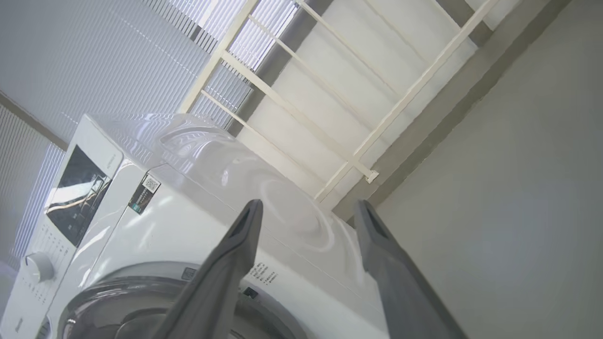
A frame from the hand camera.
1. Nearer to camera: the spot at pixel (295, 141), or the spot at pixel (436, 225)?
the spot at pixel (436, 225)
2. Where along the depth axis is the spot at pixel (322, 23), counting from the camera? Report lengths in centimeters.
approximately 101.8 cm
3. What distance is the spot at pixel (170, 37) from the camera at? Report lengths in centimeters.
approximately 104.2 cm
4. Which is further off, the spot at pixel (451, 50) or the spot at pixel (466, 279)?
the spot at pixel (451, 50)
